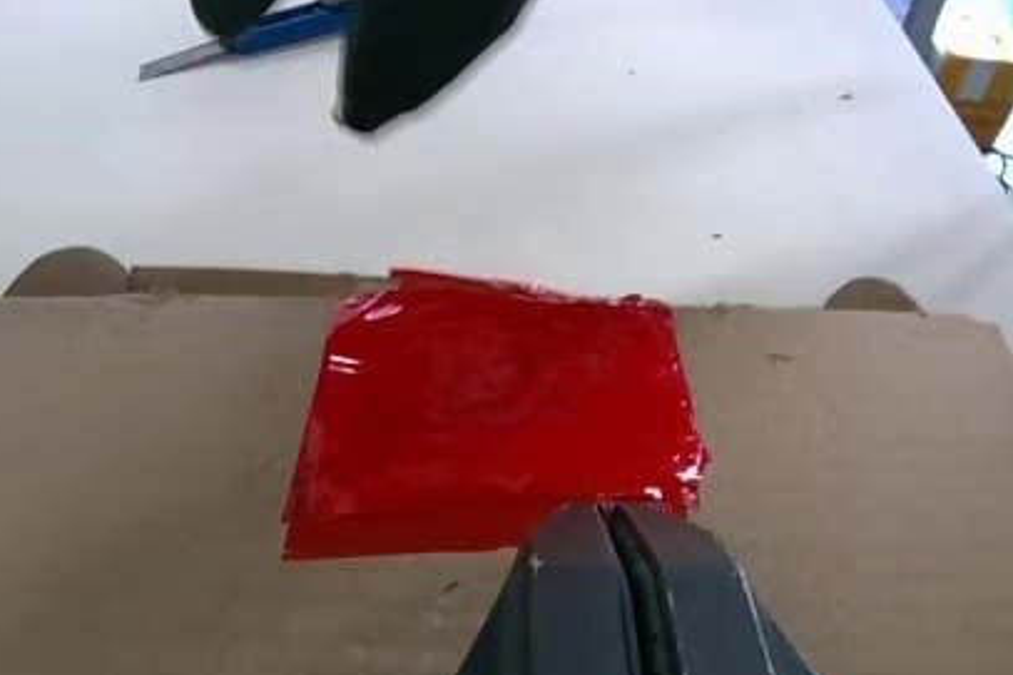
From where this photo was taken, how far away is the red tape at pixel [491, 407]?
12cm.
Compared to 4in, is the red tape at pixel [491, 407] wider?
No.
